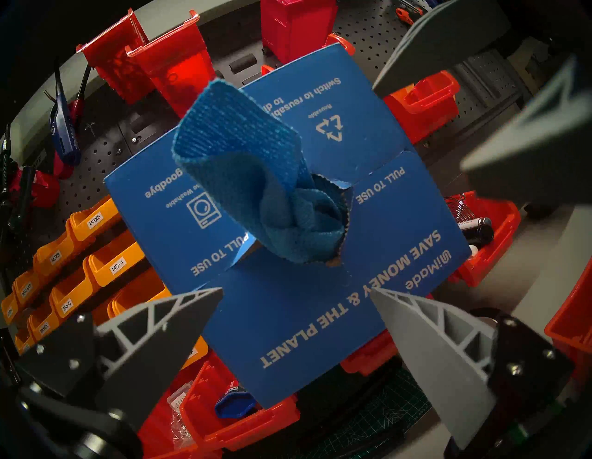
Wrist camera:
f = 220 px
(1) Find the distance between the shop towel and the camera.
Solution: 0.091 m
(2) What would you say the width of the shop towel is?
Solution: 0.044 m
